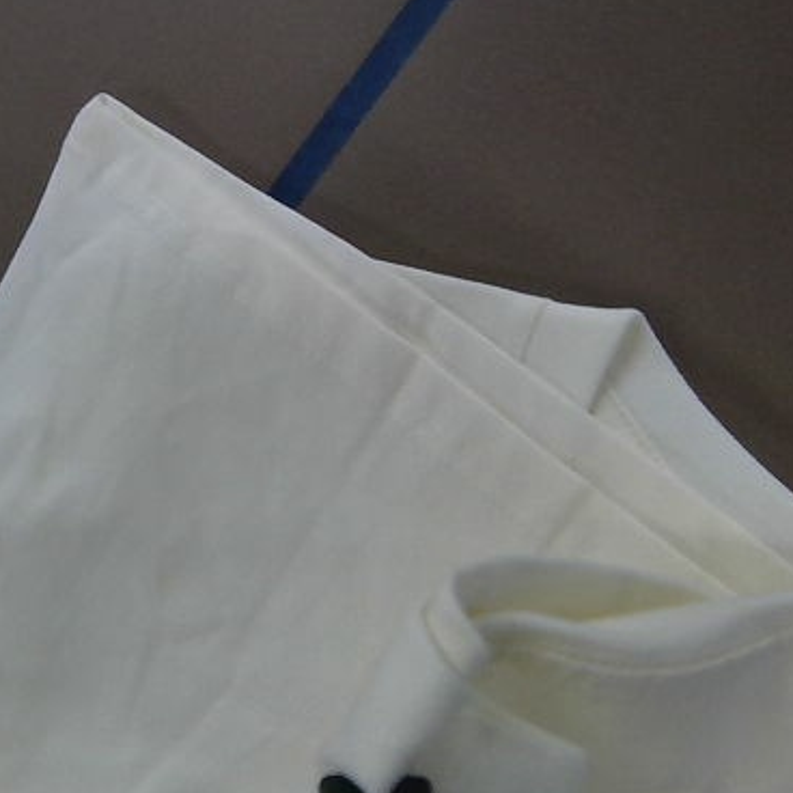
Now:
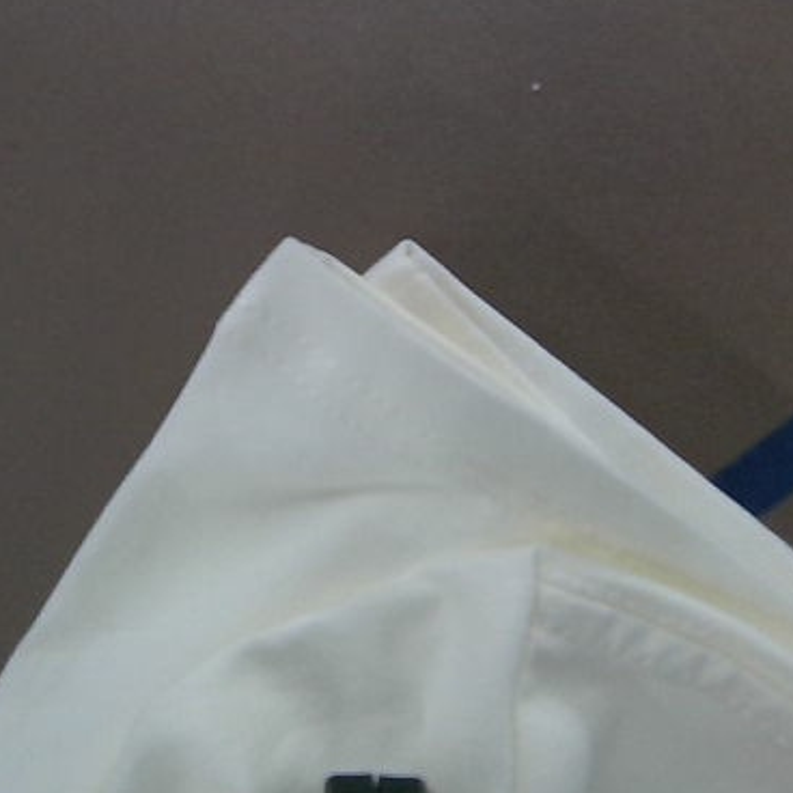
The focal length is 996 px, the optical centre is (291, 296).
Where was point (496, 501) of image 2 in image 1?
[136, 241]
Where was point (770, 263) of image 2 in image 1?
[269, 73]
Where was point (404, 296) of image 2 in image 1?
[75, 140]
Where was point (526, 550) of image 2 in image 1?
[152, 263]
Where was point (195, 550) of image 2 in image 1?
out of view
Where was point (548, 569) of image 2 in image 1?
[163, 269]
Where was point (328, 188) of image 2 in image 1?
[31, 91]
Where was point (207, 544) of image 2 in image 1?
out of view
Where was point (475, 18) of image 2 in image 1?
out of view
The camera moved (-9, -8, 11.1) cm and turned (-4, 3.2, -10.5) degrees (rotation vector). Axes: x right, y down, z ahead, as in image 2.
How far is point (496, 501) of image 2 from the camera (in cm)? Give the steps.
Match in image 1: (136, 241)
Lens distortion: small
With the camera's turn undone = (136, 241) rotated by (4, -3.2, 10.5) degrees = (97, 137)
Parallax in x = 97 − 496 = -399 px
Pixels from centre = 97 − 291 = -194 px
Depth = (focal length × move right − pixels from centre × move ahead) ÷ parallax = (996 × (-9) − (-194) × 11.1) ÷ (-399) = (-8964 − (-2153.4)) ÷ (-399) = -6810.6 ÷ (-399) = 17.1 cm
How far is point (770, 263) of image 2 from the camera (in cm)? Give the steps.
Match in image 1: (269, 73)
Lens distortion: small
With the camera's turn undone = (269, 73) rotated by (4, -3.2, 10.5) degrees = (261, -7)
Parallax in x = 261 − 770 = -509 px
Pixels from centre = 261 − 291 = -30 px
Depth = (focal length × move right − pixels from centre × move ahead) ÷ parallax = (996 × (-9) − (-30) × 11.1) ÷ (-509) = (-8964 − (-333)) ÷ (-509) = -8631 ÷ (-509) = 17.0 cm
